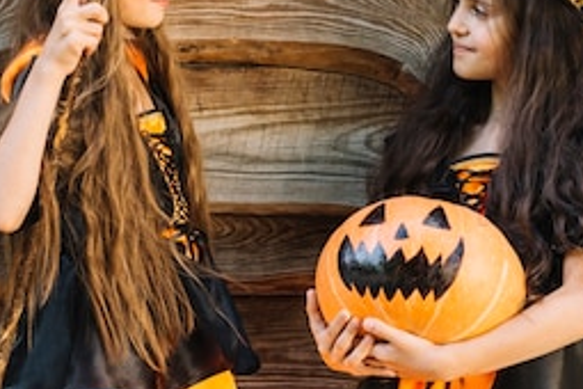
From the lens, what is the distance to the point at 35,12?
2796 millimetres

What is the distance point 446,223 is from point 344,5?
72cm

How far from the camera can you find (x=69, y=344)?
2720 millimetres

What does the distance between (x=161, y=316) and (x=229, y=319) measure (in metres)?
0.15

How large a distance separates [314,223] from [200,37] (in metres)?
0.42

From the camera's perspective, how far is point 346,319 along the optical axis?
2.63 metres

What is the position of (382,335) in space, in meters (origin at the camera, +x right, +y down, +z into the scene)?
(0.14, 0.22, 2.59)

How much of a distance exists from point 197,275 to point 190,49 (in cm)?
52

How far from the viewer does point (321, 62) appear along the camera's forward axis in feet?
10.5

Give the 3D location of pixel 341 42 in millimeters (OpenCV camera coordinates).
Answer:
(96, -292, 3176)

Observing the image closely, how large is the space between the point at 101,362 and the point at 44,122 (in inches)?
16.0

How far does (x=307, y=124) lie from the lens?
321 cm

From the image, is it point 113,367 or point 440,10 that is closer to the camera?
point 113,367

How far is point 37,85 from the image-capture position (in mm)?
2605

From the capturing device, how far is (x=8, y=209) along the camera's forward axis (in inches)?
104

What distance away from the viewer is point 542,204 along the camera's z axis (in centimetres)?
267

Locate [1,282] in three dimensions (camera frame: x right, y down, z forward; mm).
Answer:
(-541, 164, 3075)

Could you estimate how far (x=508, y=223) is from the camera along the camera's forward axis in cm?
269

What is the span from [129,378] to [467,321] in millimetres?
557
